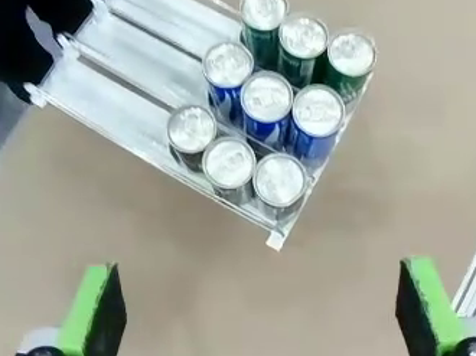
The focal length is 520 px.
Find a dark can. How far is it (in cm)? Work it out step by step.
Pixel: (303, 33)
Opposite edges: (279, 51), (323, 51)
Span in the image = 323 − 279 = 44 px
Real span ≈ 4.6 cm
Distance from the camera = focal length × real span ÷ span in the image = 520 × 4.6 ÷ 44 = 54.4 cm
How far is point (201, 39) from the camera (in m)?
0.68
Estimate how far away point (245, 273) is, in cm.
59.1
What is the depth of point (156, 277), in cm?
58.9
